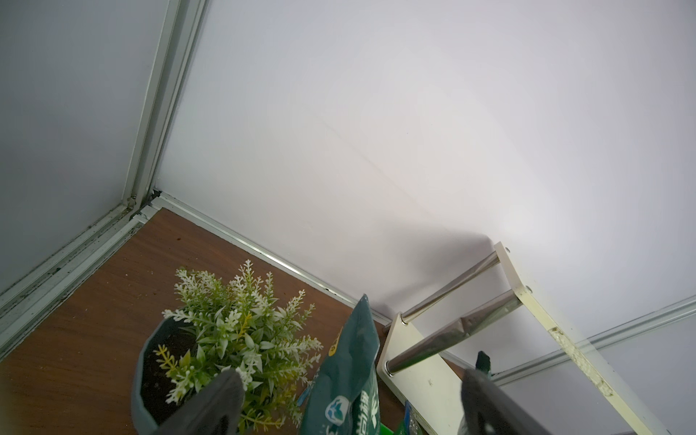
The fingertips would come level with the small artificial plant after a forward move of 92 millimetres.
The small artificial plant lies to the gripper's left.
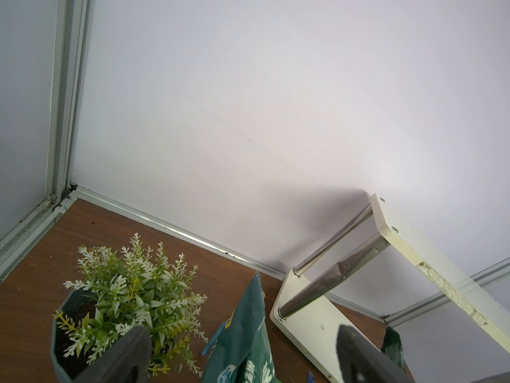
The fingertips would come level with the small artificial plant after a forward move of 107 millimetres.
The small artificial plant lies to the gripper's left.
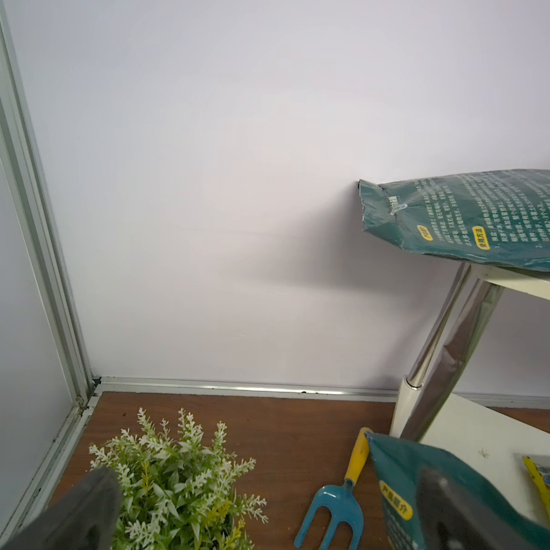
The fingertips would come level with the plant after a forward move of 85 millimetres.
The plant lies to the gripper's left.
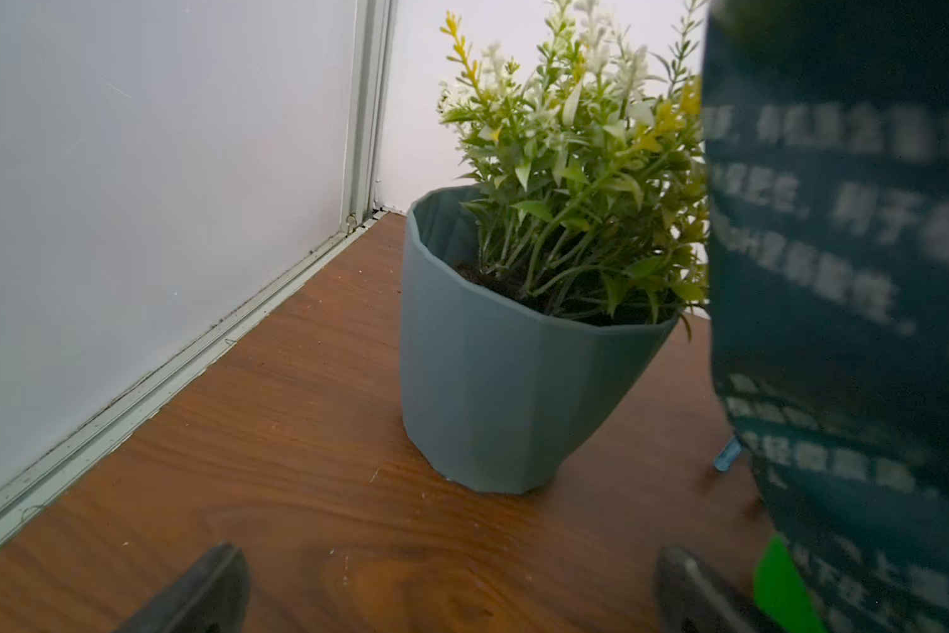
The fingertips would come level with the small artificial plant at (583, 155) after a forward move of 92 millimetres.
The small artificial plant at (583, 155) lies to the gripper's right.
